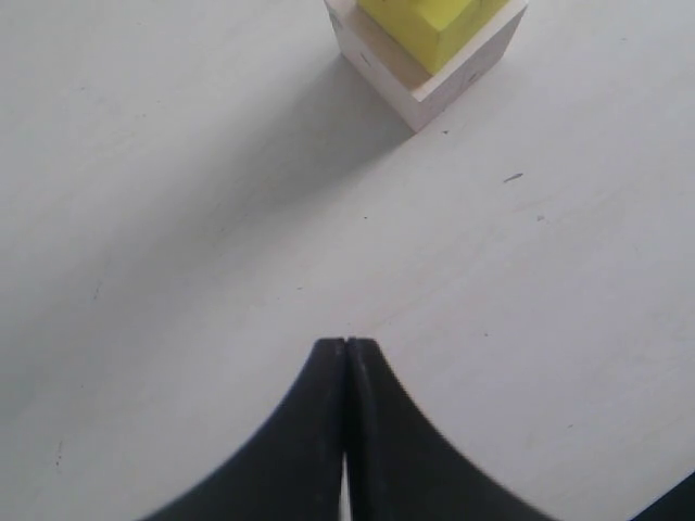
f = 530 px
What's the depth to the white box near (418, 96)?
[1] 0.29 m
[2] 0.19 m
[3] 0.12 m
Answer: [1] 0.29 m
